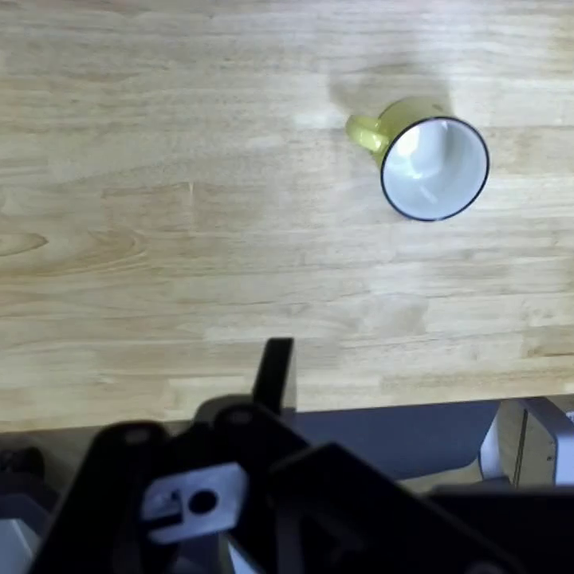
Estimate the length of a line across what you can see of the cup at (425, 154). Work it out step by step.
Actual size ≈ 11.9 cm
Opposite edges: (394, 102), (460, 212)
Apparent size = √((460 − 394)² + (212 − 102)²) = 128 px
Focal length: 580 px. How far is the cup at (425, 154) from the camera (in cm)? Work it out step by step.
Distance = focal length × actual size / apparent size = 580 × 11.9 / 128 = 53.9 cm
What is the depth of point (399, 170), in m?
0.579
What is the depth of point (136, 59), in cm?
50.6
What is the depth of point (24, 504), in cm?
152.1
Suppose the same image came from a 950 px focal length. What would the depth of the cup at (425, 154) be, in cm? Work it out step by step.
Distance = focal length × actual size / apparent size = 950 × 11.9 / 128 = 88.3 cm
